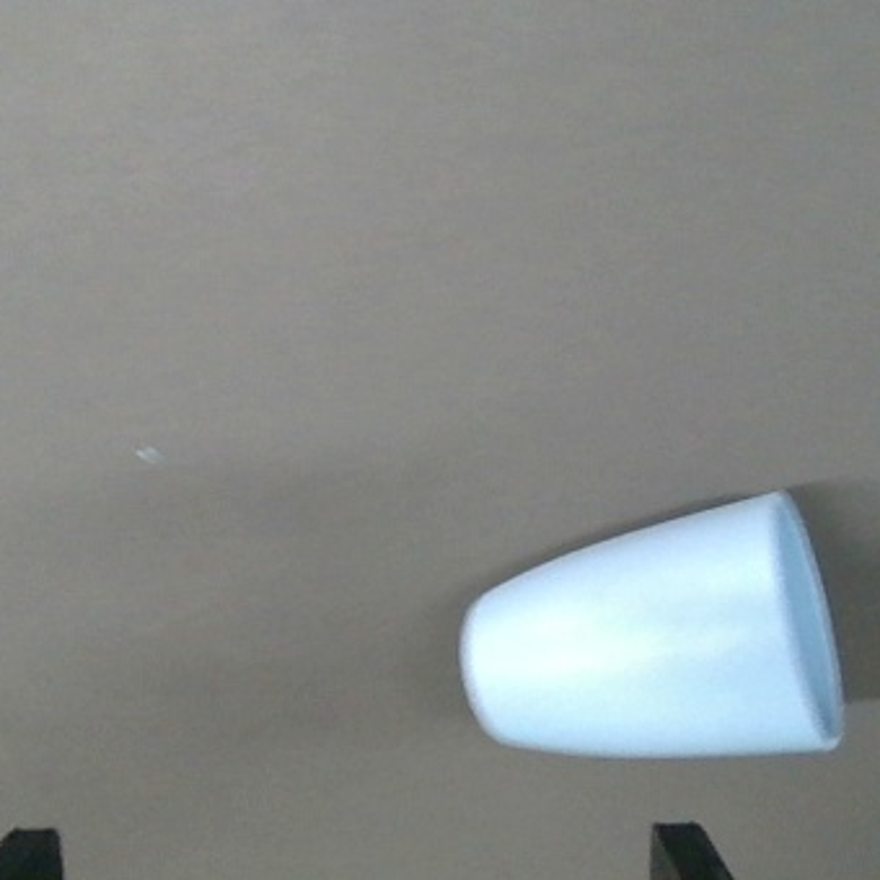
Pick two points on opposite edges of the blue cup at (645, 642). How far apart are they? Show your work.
Real span ≈ 7.1 cm
Endpoints: (624, 535), (668, 756)
Span in the image = sqrt((668 - 624)^2 + (756 - 535)^2) = 225 px
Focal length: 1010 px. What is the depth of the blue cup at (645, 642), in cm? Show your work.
Distance from the camera = focal length * real span / span in the image = 1010 * 7.1 / 225 = 31.9 cm
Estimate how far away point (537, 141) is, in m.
0.314
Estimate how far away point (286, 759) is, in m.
0.431
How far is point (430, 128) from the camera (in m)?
0.322
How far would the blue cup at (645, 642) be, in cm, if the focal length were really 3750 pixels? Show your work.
Distance from the camera = focal length * real span / span in the image = 3750 * 7.1 / 225 = 118.3 cm
